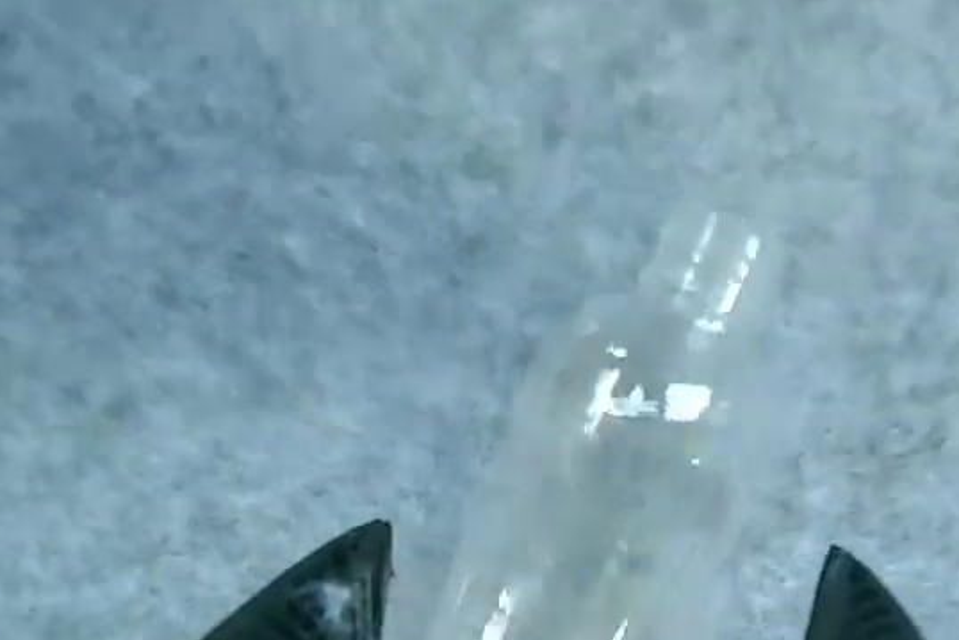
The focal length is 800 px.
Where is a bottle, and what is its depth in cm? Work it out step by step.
Position in the image: (601, 517)
Edge pixels: (483, 485), (715, 572)
Size in pixels = sqrt((715 - 483)^2 + (572 - 485)^2) = 248 px
Actual size: about 5.2 cm
Depth = focal length * actual size / size in pixels = 800 * 5.2 / 248 = 16.8 cm
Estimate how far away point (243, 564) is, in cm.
16.6
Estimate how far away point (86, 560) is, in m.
0.166
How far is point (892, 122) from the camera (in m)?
0.137
